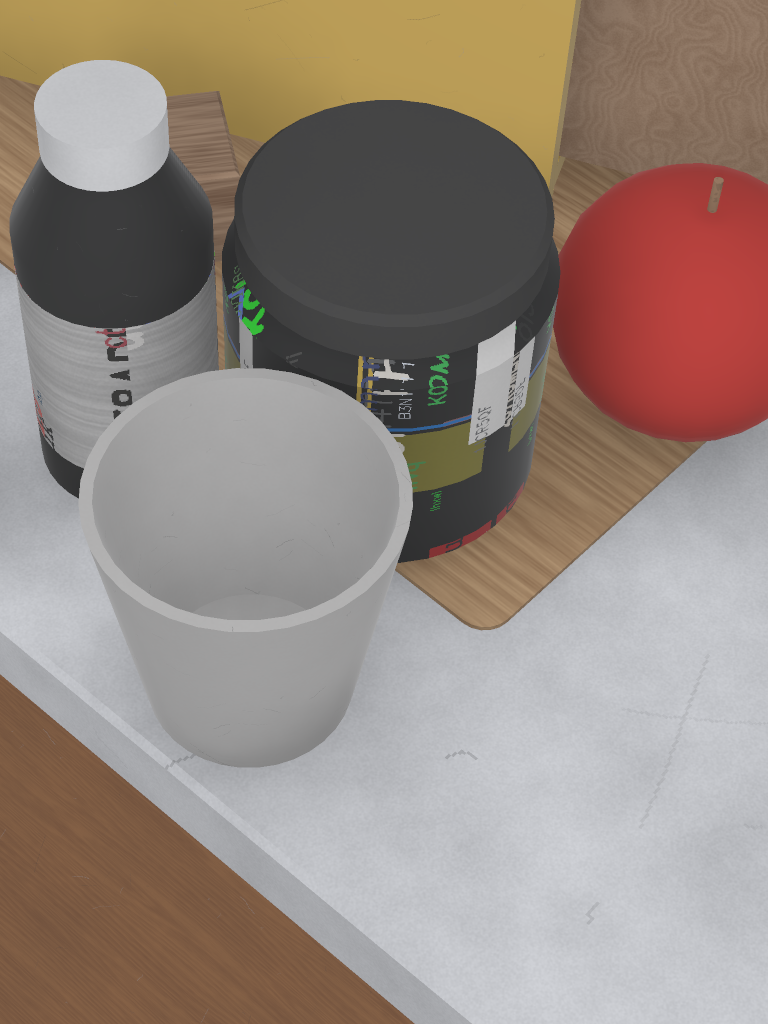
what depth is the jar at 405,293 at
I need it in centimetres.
46.4 cm
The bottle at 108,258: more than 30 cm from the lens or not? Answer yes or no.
yes
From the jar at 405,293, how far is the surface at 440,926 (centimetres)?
14.7 cm
